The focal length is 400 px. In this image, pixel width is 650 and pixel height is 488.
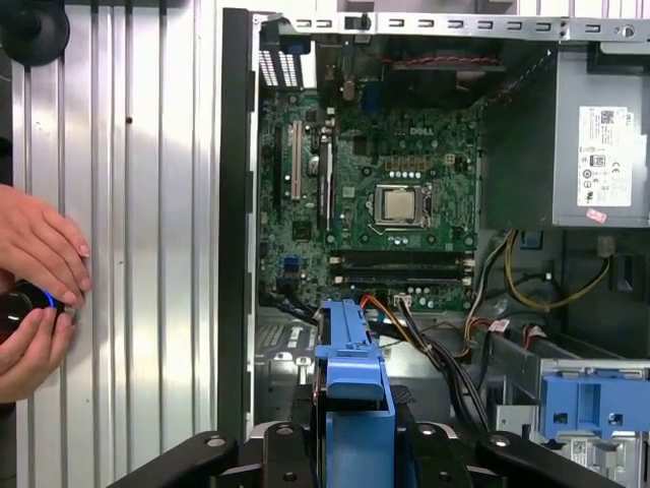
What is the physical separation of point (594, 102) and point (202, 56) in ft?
1.329

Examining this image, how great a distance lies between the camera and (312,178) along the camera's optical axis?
0.452 meters

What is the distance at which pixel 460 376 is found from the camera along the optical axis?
1.280ft

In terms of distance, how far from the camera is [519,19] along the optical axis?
0.296 m

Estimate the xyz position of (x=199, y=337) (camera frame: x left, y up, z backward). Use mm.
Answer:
(148, -104, -480)

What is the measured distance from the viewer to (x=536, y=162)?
0.341 m

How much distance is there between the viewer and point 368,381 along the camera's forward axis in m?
0.131

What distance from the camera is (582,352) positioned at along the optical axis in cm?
35.7

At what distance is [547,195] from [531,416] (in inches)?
6.93

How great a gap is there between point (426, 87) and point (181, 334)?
37.8 centimetres

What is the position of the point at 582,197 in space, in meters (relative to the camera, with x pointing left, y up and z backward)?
(-0.204, 0.041, -0.314)

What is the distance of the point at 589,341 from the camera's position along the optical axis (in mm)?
412

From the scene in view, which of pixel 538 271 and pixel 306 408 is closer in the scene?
pixel 306 408

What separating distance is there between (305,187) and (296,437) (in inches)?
14.31

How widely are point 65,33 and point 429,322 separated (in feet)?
1.780

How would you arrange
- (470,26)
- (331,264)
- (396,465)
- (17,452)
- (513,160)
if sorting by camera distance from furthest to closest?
(17,452) > (331,264) > (513,160) > (470,26) > (396,465)

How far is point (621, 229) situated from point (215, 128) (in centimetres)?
42.0

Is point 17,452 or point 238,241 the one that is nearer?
point 238,241

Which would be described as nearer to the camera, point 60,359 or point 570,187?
point 570,187

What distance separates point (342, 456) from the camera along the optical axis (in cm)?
12.6

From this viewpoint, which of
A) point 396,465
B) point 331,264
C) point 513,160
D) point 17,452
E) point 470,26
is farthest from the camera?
point 17,452

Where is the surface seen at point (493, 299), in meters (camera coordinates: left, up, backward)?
(-0.197, -0.057, -0.465)

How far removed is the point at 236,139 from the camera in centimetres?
29.8
